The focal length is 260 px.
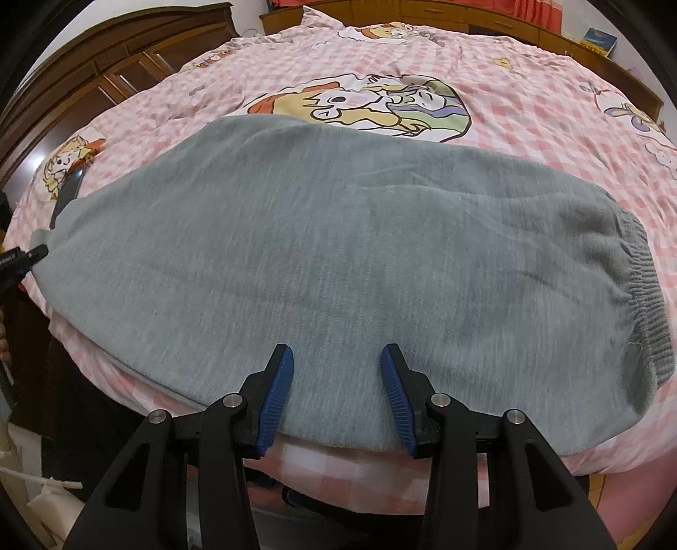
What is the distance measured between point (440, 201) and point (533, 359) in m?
0.097

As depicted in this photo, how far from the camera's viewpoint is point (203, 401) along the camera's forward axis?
11.9cm

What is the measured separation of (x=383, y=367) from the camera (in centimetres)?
11.1

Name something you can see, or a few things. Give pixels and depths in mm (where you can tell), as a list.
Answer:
- pink checked bed cover (529, 110): 209 mm
- ribbed waistband (647, 287)

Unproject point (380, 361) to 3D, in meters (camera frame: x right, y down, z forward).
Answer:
(0.019, 0.036, 0.117)

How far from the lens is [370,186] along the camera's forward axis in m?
0.143

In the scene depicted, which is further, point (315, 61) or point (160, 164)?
point (315, 61)

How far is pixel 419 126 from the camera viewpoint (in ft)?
0.651

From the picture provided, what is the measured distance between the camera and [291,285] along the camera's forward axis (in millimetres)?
136

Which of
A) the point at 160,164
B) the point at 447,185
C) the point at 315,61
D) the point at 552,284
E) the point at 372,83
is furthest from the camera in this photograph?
the point at 315,61

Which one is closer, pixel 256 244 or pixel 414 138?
pixel 256 244

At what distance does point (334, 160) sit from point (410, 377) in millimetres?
131

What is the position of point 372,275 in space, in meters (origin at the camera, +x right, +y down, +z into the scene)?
(0.017, -0.004, 0.130)

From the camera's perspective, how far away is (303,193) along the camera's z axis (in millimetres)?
150

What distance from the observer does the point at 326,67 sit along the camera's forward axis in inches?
13.93

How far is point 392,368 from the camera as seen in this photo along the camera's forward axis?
9.7 centimetres

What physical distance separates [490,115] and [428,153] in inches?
6.91

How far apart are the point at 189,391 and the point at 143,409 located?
0.299 ft
